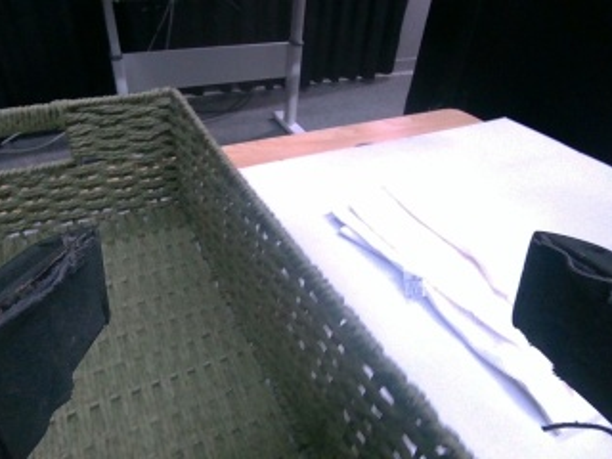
From the look of it, the towel at pixel (429, 268) is 359 millimetres from the camera.
From the camera's viewpoint, the farther of point (207, 352) and point (567, 159) is point (567, 159).
Weighing point (171, 23) against point (146, 358) for camera distance, the nearer is point (146, 358).
